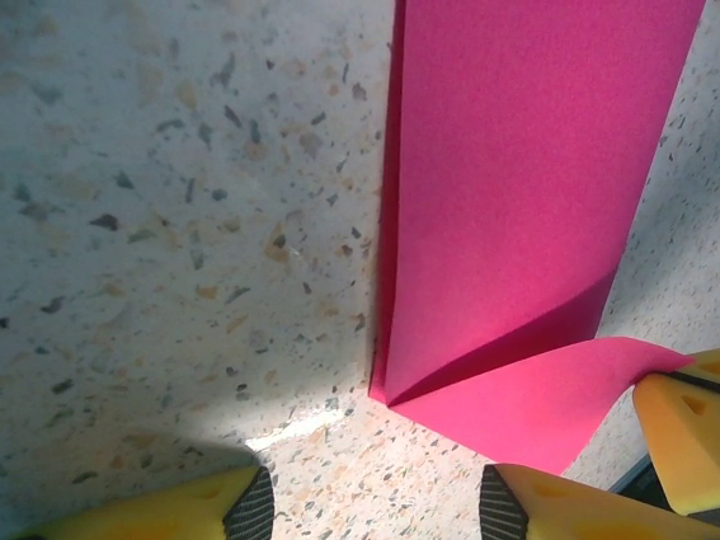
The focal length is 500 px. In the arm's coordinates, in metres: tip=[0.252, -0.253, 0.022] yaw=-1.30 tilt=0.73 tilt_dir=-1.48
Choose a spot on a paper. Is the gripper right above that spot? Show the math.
Paper: at (530, 113)
Spot straight below the gripper: (330, 442)
Offset right in the image ≈ 0.050 m
Offset up in the image ≈ 0.058 m
Image right, in the arm's axes = (cos(yaw), sin(yaw)) = (cos(-1.30), sin(-1.30)) = (0.267, -0.964)
Image up, in the arm's axes = (-sin(yaw), cos(yaw)) = (0.964, 0.267)
Move = offset right × image right + offset up × image up = 0.050 × (0.267, -0.964) + 0.058 × (0.964, 0.267) = (0.069, -0.033) m
New position = tip + move = (0.252, -0.253) + (0.069, -0.033) = (0.321, -0.286) m
Distance to move = √(0.069² + (-0.033)²) = 0.076 m
Lined up (within 0.02 m)? 0.076 ≥ 0.02, so no
